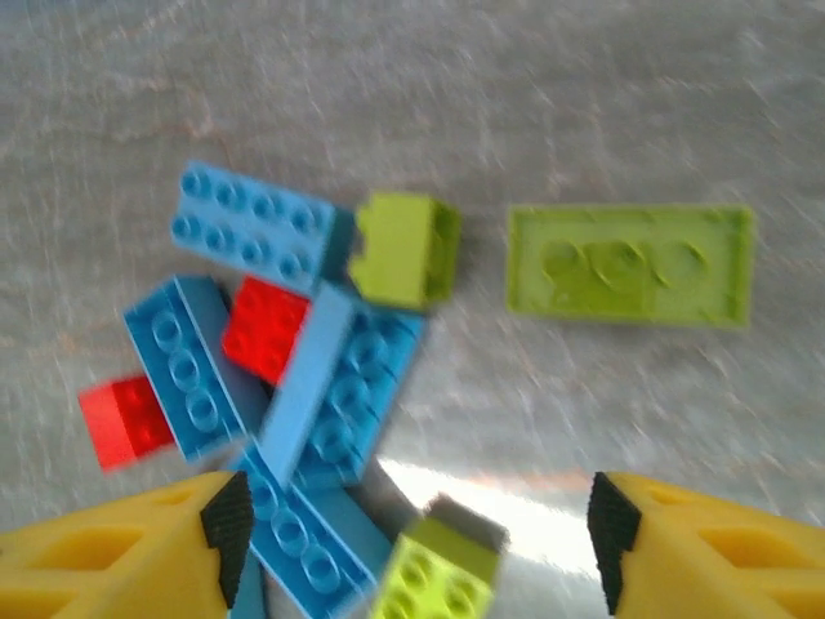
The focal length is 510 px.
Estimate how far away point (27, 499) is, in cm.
25.0
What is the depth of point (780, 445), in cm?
14.3
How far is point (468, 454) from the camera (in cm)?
17.4
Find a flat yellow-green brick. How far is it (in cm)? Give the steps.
Pixel: (628, 265)
Edge pixels: (630, 206), (630, 321)
Span in the image = 321 - 206 = 115 px
Physical span ≈ 3.3 cm
Depth = focal length * physical span / span in the image = 510 * 3.3 / 115 = 14.6 cm
